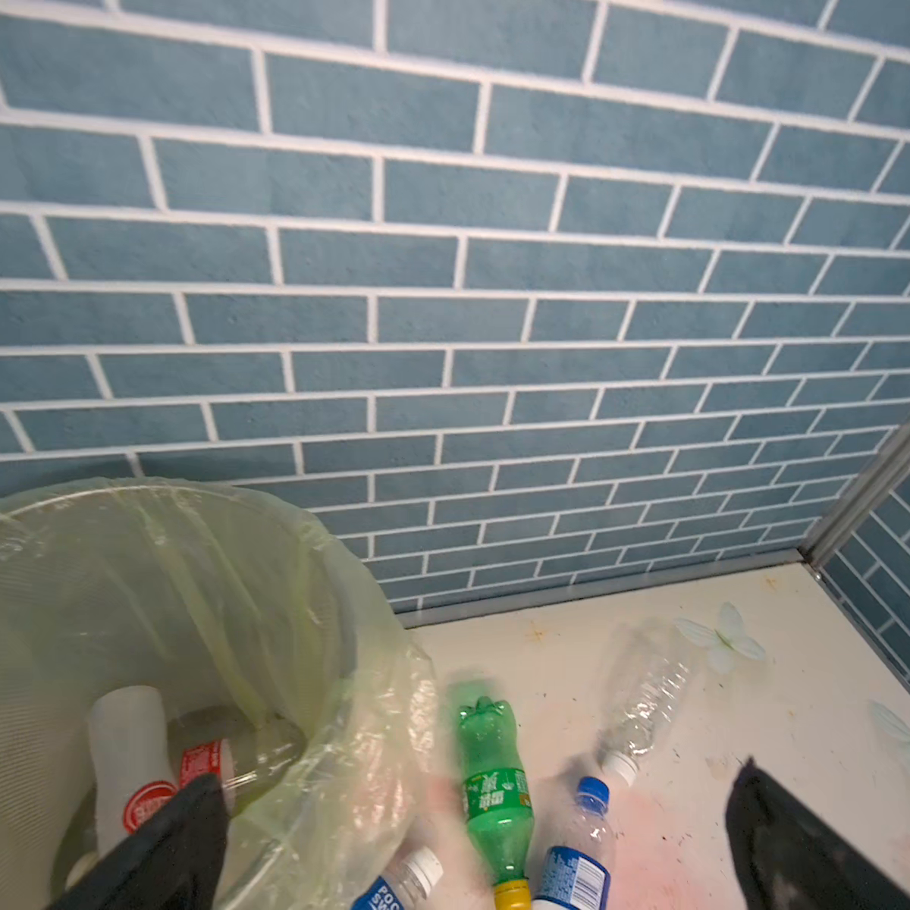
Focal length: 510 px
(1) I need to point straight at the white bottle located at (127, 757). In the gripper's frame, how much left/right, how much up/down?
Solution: The in-plane displacement from the gripper axis to the white bottle located at (127, 757) amounts to 25.9 centimetres to the left and 25.0 centimetres down.
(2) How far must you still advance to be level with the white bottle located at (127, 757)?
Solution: To be level with the white bottle located at (127, 757), the gripper must still advance 20.6 centimetres.
